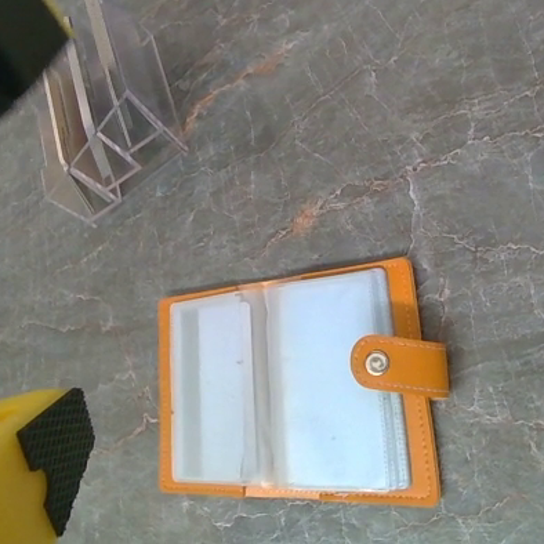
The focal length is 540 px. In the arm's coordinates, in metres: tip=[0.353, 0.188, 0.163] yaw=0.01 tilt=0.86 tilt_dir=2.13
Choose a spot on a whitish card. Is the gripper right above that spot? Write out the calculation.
Whitish card: at (213, 383)
Where the gripper would land: (529, 376)
Error right in the picture: about -0.158 m
Error up in the picture: about -0.005 m
Picture right, in the arm's axes = (cos(yaw), sin(yaw)) = (cos(0.01), sin(0.01)) = (1.000, 0.010)
Picture up, in the arm's axes = (-sin(yaw), cos(yaw)) = (-0.010, 1.000)
Move = error right * picture right + error up * picture up = -0.158 * (1.000, 0.010) + (-0.005) * (-0.010, 1.000) = (-0.158, -0.007) m
New position = tip + move = (0.353, 0.188) + (-0.158, -0.007) = (0.195, 0.181) m
Length of the move = sqrt((-0.158)^2 + (-0.007)^2) = 0.158 m
Lined up (within 0.02 m)? 0.158 >= 0.02, so no
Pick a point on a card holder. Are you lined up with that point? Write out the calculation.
Card holder: at (399, 298)
Where the gripper would land: (529, 376)
Error right in the picture: about -0.053 m
Error up in the picture: about 0.034 m
Picture right, in the arm's axes = (cos(yaw), sin(yaw)) = (cos(0.01), sin(0.01)) = (1.000, 0.010)
Picture up, in the arm's axes = (-sin(yaw), cos(yaw)) = (-0.010, 1.000)
Move = error right * picture right + error up * picture up = -0.053 * (1.000, 0.010) + 0.034 * (-0.010, 1.000) = (-0.053, 0.033) m
New position = tip + move = (0.353, 0.188) + (-0.053, 0.033) = (0.300, 0.221) m
Length of the move = sqrt((-0.053)^2 + 0.033^2) = 0.062 m
Lined up (within 0.02 m)? 0.062 >= 0.02, so no
